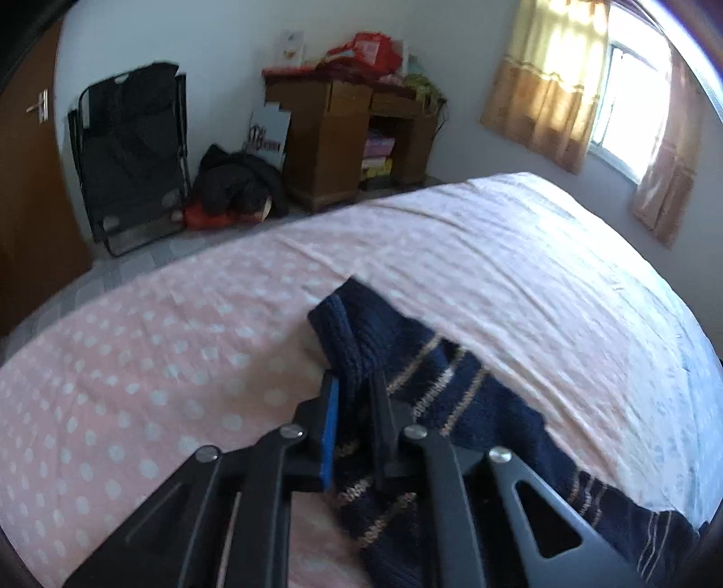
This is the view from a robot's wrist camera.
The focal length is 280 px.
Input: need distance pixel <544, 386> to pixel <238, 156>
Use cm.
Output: About 156.4 cm
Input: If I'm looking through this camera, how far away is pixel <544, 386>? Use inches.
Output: About 6.0 in
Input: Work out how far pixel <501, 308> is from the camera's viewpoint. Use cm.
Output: About 19.7 cm
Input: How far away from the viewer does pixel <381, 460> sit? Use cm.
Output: About 6.8 cm
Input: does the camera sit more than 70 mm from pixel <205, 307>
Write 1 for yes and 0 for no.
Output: 1
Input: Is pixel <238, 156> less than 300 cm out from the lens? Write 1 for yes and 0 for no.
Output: 1
